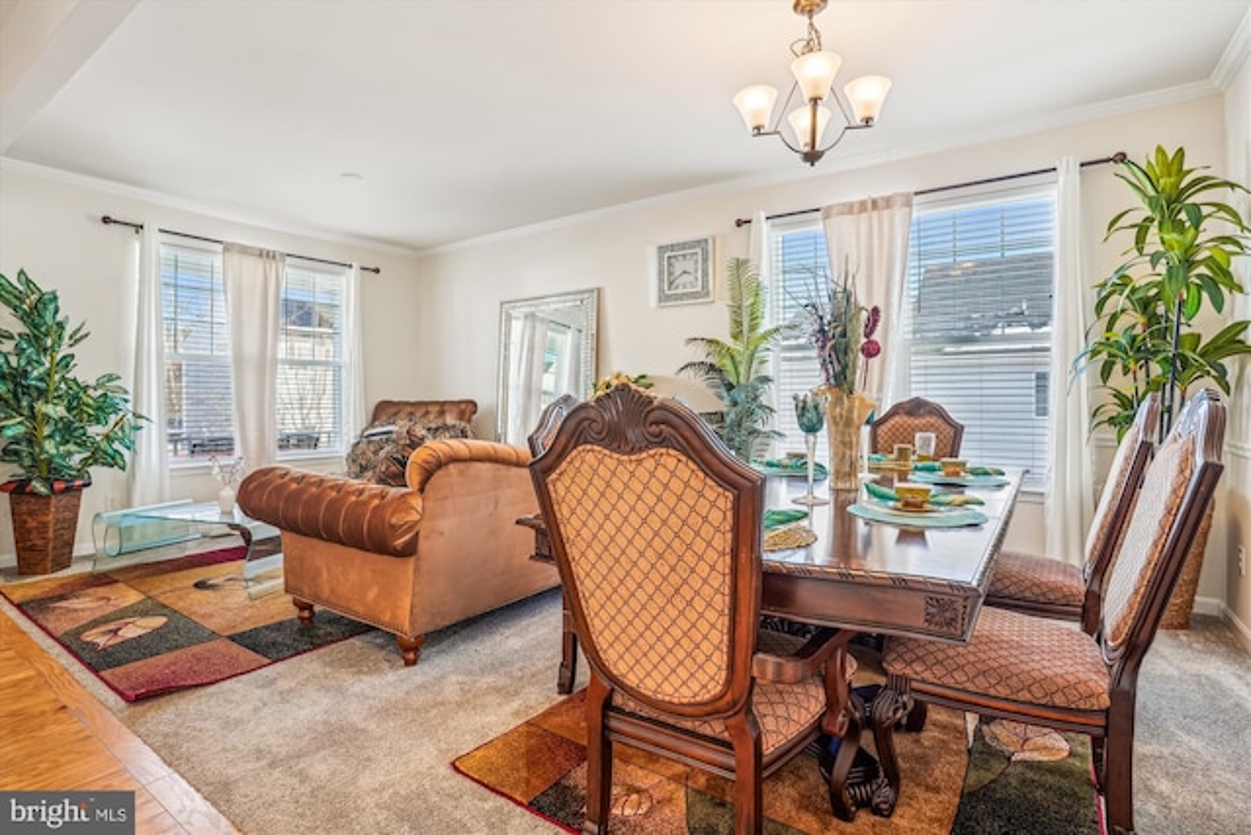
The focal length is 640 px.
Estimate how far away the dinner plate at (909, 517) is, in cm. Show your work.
Edges: (849, 513), (987, 520)
Real size ≈ 34.9 cm
Apparent size = sqrt((987 - 849)^2 + (520 - 513)^2) = 138 px
Distance = focal length * real size / apparent size = 640 * 34.9 / 138 = 161.9 cm
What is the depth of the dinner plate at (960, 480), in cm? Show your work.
Edges: (910, 478), (1009, 482)
Real size ≈ 36.9 cm
Apparent size = sqrt((1009 - 910)^2 + (482 - 478)^2) = 99 px
Distance = focal length * real size / apparent size = 640 * 36.9 / 99 = 238.5 cm
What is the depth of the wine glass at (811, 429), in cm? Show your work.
Edges: (811, 390), (810, 507)
Real size ≈ 35.3 cm
Apparent size = sqrt((811 - 810)^2 + (507 - 390)^2) = 117 px
Distance = focal length * real size / apparent size = 640 * 35.3 / 117 = 193.1 cm
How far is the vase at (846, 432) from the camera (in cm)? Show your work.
Edges: (850, 393), (836, 491)
Real size ≈ 33.1 cm
Apparent size = sqrt((850 - 836)^2 + (491 - 393)^2) = 99 px
Distance = focal length * real size / apparent size = 640 * 33.1 / 99 = 214.0 cm
